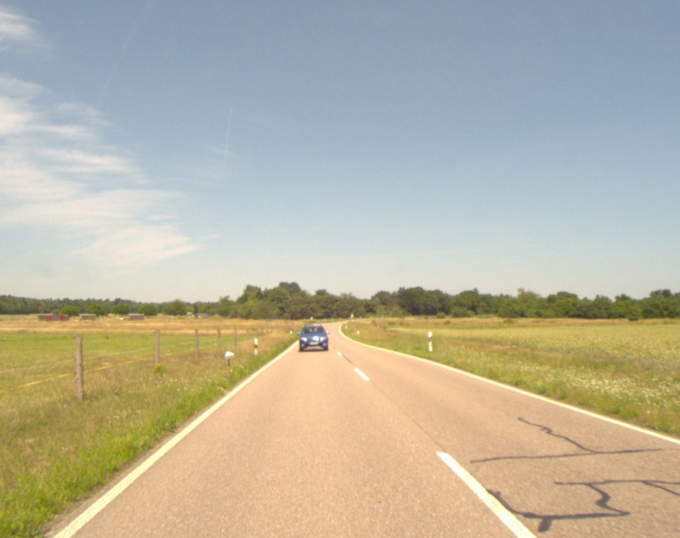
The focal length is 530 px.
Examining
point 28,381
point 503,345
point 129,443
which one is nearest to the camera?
point 129,443

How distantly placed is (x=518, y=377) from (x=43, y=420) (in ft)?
35.4

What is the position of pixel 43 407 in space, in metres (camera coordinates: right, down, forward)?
(-5.80, 2.71, 9.87)

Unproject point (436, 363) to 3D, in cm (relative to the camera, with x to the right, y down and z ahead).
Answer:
(364, 368, 2045)

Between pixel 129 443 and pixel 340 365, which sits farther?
pixel 340 365

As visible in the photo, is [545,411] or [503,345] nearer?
[545,411]

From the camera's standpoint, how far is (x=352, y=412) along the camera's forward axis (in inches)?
376

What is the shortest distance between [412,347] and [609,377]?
1414 centimetres

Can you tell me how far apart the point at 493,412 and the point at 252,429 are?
14.5 feet

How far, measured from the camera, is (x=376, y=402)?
423 inches

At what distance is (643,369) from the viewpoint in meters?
18.2

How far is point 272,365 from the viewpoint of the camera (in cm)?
2152

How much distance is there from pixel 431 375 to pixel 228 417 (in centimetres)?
840

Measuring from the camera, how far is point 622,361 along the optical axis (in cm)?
2084

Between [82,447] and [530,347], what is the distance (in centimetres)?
2644

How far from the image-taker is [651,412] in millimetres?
9472

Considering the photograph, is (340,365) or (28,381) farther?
(340,365)

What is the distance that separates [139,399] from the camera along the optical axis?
10491 millimetres

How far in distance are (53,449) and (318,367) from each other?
13500 mm

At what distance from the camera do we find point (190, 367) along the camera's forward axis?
17.9 meters

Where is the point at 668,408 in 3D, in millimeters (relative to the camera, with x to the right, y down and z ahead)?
(6194, 2677, 10277)

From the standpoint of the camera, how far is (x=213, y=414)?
961cm

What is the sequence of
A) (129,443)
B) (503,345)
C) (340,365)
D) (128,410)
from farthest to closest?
(503,345) > (340,365) > (128,410) > (129,443)
